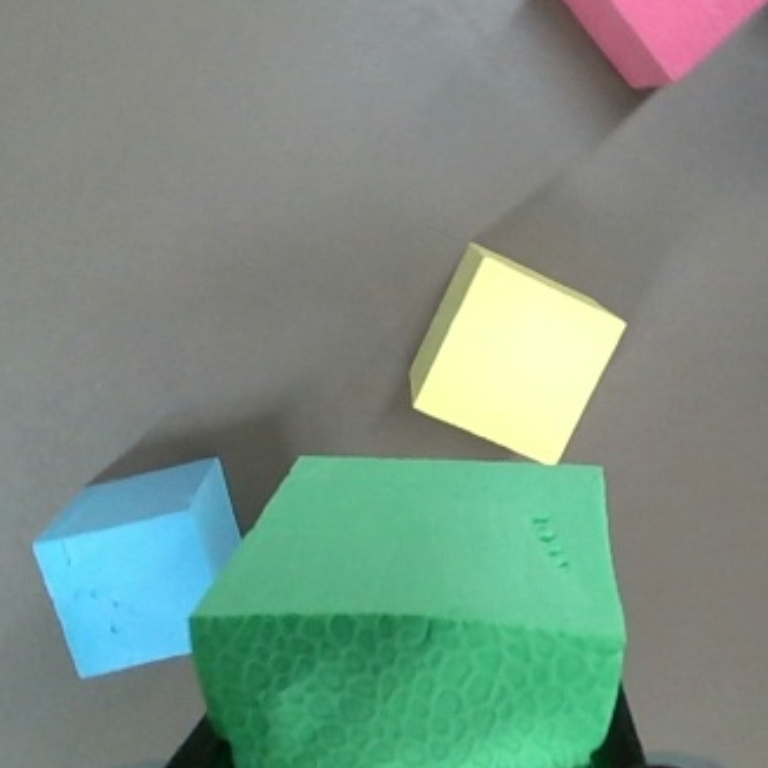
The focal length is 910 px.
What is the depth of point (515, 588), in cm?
12.9
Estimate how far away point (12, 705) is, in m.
0.414
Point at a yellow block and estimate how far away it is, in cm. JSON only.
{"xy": [515, 353], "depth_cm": 33.8}
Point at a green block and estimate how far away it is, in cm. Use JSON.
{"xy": [407, 635], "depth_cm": 12.1}
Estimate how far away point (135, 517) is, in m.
0.347
